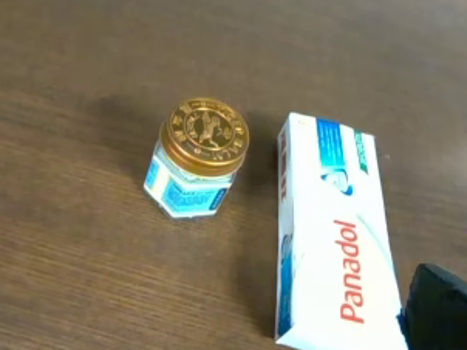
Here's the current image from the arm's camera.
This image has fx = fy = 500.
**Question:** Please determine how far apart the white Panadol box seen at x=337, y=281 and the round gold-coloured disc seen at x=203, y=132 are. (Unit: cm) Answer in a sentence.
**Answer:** The estimated distance from the round gold-coloured disc seen at x=203, y=132 to the white Panadol box seen at x=337, y=281 is 8.7cm.

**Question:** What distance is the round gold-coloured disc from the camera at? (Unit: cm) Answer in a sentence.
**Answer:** The round gold-coloured disc has a depth from the camera of 22.4cm.

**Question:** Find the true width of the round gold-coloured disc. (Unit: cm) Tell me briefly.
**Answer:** Width-wise, the round gold-coloured disc comes in at 3.7cm.

